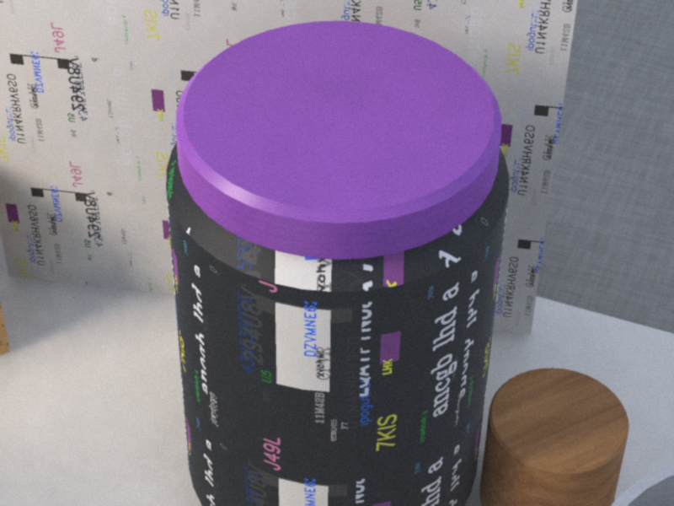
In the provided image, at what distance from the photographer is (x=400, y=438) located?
1.298 ft

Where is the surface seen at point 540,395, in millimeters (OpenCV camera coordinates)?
(58, 40, 437)

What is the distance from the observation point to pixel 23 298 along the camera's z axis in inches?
20.26

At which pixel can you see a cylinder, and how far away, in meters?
(553, 441), 0.425 meters

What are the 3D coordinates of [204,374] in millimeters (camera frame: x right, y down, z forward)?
(-34, 31, 398)

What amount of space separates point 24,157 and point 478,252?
17.7 centimetres

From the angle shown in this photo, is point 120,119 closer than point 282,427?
No

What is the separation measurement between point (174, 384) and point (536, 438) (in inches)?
4.84

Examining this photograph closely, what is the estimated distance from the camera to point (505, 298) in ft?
1.62

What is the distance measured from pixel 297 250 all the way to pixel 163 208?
14.5 centimetres

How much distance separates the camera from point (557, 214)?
21.64 inches

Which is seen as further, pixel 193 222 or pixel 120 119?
pixel 120 119

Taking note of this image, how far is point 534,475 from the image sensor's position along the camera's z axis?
1.381 feet

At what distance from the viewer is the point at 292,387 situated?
379 millimetres

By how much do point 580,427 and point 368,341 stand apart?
0.09 metres

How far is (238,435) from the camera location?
1.319 ft

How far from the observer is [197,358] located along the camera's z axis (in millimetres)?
398

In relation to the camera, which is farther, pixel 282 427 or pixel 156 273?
pixel 156 273
